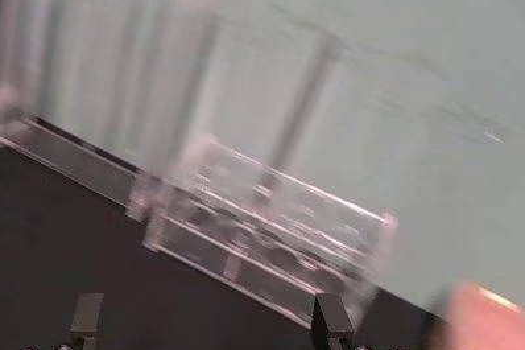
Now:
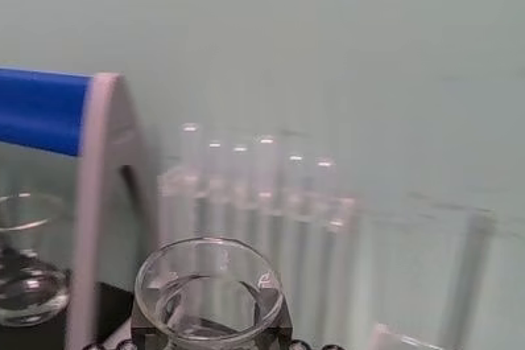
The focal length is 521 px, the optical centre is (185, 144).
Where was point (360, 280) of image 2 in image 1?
[205, 91]
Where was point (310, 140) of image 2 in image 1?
out of view
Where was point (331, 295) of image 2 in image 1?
[174, 102]
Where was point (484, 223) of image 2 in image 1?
[332, 47]
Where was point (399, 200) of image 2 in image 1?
[259, 8]
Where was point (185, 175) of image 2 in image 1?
out of view
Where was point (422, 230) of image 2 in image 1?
[274, 44]
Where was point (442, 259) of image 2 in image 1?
[285, 76]
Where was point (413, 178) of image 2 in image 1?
out of view
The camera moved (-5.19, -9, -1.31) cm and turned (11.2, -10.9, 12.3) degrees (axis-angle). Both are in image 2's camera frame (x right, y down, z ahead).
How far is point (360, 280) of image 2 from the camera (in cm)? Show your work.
Match in image 1: (205, 91)
Lens distortion: small
With the camera's turn undone = (205, 91) rotated by (-11.2, 10.9, -12.3) degrees = (305, 179)
Disparity in y = 179 - 280 = -101 px
Pixels from centre = 179 - 144 = 35 px
Depth = (focal length · move down - pixels from centre · move ahead) / disparity = (521 · (-9) - 35 · (-1.31)) / (-101) = (-4689 - (-45.85)) / (-101) = -4643.15 / (-101) = 46.0 cm
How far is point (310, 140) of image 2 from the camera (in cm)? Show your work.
Match in image 1: out of view, so can't triangulate
Depth ≈ 44.1 cm
